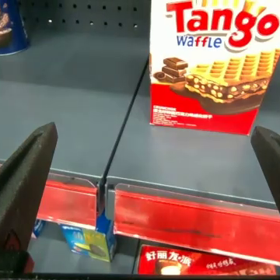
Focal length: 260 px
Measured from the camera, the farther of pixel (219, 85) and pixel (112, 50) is pixel (112, 50).
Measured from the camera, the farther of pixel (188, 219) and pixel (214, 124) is pixel (214, 124).
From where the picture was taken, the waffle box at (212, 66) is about 207 millimetres away.
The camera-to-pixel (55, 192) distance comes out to 219 millimetres.
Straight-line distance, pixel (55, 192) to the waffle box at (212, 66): 169 millimetres.
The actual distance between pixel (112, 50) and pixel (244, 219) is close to 287 millimetres.
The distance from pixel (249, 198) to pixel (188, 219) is 51 millimetres.
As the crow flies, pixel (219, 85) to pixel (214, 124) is 43 millimetres.
